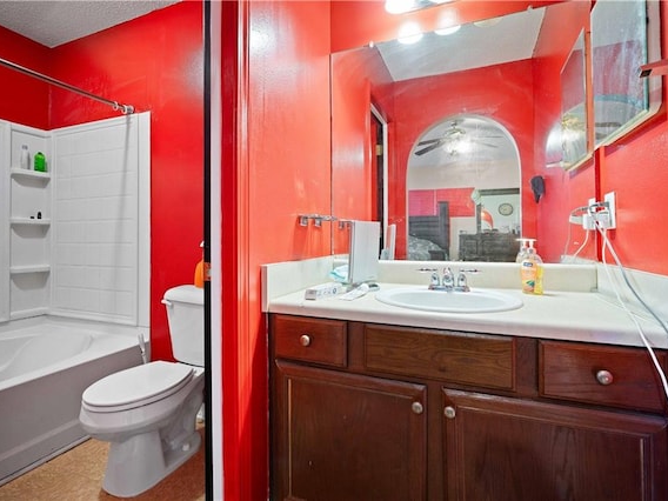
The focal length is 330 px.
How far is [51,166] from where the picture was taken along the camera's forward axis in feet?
7.62

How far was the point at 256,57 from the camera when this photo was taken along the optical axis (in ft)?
3.91

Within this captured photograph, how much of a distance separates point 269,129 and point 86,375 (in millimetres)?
1687

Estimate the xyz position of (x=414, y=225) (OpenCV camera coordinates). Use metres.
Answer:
(0.41, -0.13, 1.68)

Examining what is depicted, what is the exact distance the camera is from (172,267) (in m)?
2.01

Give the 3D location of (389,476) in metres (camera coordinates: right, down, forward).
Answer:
(0.18, 0.71, 1.04)

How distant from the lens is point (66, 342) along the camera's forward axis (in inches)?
86.1

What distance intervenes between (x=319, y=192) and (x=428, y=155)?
0.57 metres

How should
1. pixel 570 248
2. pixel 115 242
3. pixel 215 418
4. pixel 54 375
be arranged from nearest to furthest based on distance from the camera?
pixel 215 418
pixel 570 248
pixel 54 375
pixel 115 242

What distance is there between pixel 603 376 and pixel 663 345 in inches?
5.7

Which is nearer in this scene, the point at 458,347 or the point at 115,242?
the point at 458,347

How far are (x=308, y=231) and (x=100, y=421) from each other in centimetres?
117

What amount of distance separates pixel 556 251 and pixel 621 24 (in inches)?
32.4

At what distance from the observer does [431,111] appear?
1.65 m

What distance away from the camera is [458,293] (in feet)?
4.49

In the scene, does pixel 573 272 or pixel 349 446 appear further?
pixel 573 272

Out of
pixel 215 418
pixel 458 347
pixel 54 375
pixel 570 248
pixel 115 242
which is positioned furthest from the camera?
pixel 115 242

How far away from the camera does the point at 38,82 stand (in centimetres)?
227

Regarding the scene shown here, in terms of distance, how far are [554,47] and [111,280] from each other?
2754mm

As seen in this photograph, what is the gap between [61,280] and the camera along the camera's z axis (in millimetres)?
2317

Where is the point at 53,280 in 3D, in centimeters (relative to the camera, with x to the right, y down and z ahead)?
(-198, 21, 234)

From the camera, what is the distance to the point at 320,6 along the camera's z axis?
169 cm

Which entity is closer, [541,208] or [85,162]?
[541,208]
